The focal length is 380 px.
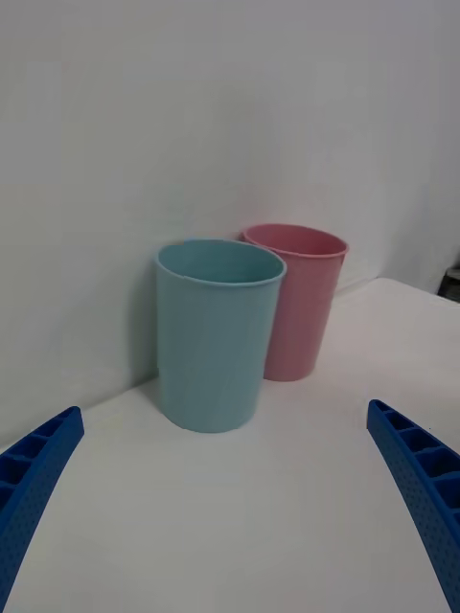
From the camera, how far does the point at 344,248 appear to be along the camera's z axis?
0.585 m

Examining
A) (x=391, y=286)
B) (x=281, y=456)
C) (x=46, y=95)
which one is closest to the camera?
(x=46, y=95)

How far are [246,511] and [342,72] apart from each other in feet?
2.206

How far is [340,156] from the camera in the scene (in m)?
0.707

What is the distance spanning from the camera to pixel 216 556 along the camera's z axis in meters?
0.367

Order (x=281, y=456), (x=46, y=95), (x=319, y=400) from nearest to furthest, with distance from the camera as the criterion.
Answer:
(x=46, y=95), (x=281, y=456), (x=319, y=400)

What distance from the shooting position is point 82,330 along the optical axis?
480mm

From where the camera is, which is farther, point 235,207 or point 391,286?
point 391,286

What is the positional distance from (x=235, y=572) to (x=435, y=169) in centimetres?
107.5

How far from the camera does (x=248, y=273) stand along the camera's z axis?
0.542m

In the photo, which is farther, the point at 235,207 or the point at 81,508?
the point at 235,207

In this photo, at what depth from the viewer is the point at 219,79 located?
1.549 feet

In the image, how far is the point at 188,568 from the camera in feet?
1.167

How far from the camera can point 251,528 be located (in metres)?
0.397

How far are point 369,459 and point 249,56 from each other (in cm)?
55.3

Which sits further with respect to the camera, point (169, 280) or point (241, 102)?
point (241, 102)

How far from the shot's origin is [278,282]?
1.437 feet

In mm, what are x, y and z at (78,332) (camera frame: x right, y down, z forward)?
(-191, 31, 476)

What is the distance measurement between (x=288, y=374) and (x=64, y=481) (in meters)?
0.357

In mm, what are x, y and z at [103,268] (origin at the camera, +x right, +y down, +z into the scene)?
(-155, -49, 465)

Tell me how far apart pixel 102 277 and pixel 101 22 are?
264 millimetres

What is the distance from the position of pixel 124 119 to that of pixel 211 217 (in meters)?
0.181

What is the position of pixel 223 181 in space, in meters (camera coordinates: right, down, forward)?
(-0.007, -0.182, 0.538)
